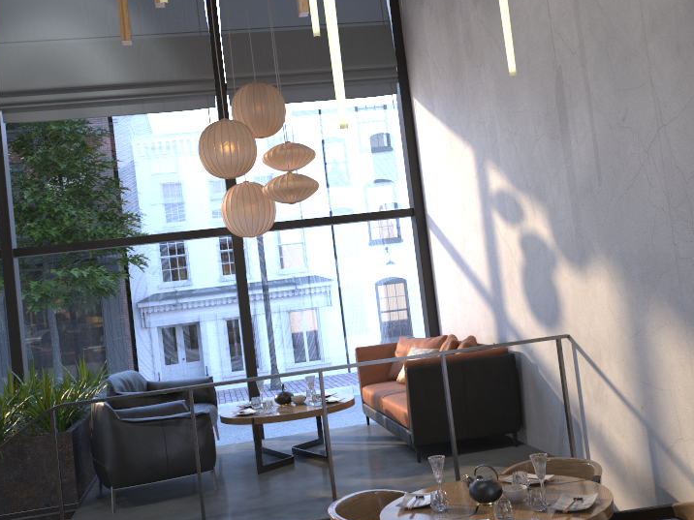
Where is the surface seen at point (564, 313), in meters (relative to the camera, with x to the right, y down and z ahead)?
(1.39, 0.34, 5.44)

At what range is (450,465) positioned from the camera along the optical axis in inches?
237

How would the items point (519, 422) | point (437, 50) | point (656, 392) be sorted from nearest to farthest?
point (656, 392) < point (519, 422) < point (437, 50)

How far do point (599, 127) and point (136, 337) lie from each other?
5.13 meters

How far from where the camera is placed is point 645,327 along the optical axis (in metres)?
4.44

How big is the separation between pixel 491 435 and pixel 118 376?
3.27 m

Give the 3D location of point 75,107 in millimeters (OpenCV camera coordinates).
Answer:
(-2543, -1426, 8100)

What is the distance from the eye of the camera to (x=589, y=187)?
4882 millimetres

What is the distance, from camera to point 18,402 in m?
6.68

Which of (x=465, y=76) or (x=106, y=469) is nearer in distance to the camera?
(x=106, y=469)

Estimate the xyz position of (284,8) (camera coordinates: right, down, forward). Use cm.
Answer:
(-62, -249, 845)

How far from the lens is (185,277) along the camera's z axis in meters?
8.34

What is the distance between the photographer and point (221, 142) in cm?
670

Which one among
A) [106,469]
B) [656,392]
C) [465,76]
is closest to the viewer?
[656,392]

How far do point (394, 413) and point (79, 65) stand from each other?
4395 mm

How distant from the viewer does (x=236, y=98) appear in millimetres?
7210

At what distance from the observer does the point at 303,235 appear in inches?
336

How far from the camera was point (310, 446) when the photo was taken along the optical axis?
7.42 metres

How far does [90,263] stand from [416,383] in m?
3.66

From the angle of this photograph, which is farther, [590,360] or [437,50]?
[437,50]

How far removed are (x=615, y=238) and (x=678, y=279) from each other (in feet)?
2.06

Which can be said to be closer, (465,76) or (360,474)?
(360,474)

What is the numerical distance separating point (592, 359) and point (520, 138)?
1619mm
